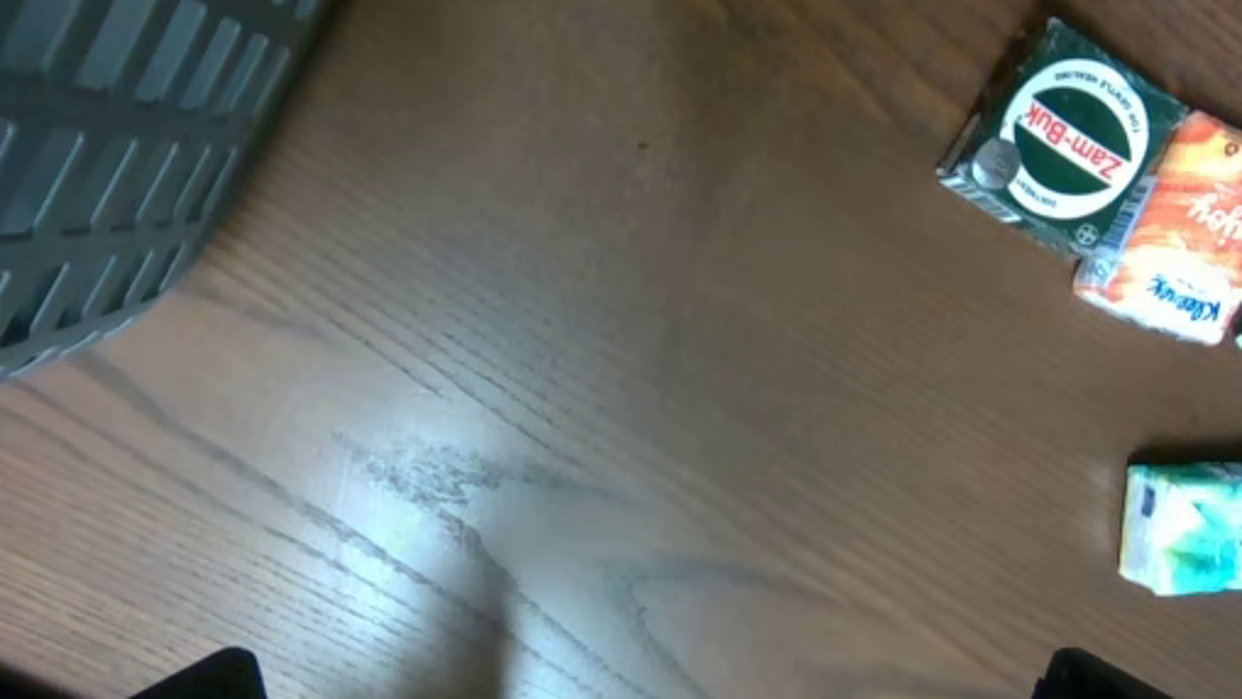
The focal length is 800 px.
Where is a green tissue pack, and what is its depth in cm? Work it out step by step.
Pixel: (1230, 519)
Opposite edges: (1229, 460), (1229, 590)
Apparent size = 590 - 460 = 130 px
Physical size ~ 5.3 cm
Distance from the camera = focal length * physical size / apparent size = 800 * 5.3 / 130 = 32.6 cm
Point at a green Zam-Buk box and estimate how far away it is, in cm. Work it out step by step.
Pixel: (1059, 152)
Opposite edges: (985, 92), (1146, 194)
Apparent size = sqrt((1146 - 985)**2 + (194 - 92)**2) = 191 px
Physical size ~ 7.1 cm
Distance from the camera = focal length * physical size / apparent size = 800 * 7.1 / 191 = 29.7 cm
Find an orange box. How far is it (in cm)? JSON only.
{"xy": [1199, 221], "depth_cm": 29.0}
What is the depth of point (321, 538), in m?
0.34
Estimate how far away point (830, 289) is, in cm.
32.1
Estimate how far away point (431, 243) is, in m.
0.31
